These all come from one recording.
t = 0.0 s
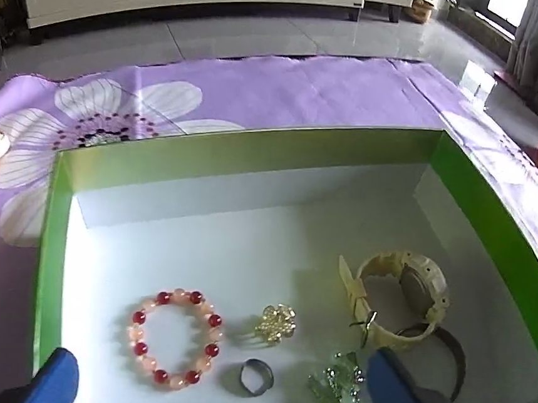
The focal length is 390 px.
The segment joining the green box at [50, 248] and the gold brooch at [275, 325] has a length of 5.2 in.
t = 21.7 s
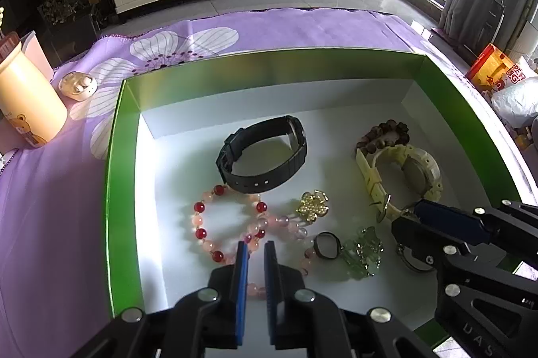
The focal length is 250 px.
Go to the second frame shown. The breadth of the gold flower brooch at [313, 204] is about 1.0 in.
